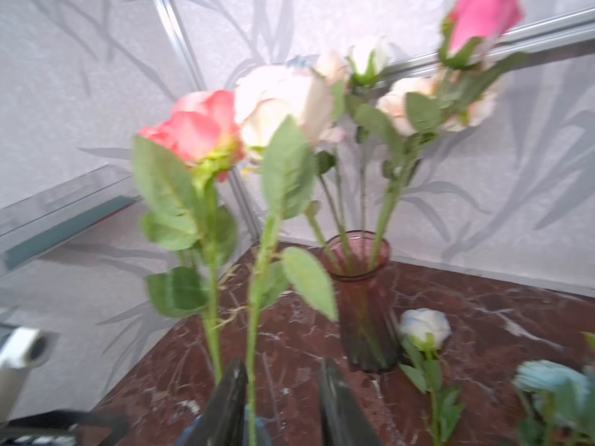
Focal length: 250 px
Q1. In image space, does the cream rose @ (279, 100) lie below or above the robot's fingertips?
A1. Above.

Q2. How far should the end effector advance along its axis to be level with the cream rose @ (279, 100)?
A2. 116 millimetres.

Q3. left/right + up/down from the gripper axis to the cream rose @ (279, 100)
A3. 3 millimetres to the right, 82 millimetres up.

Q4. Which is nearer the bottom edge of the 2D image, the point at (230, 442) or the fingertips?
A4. The point at (230, 442).

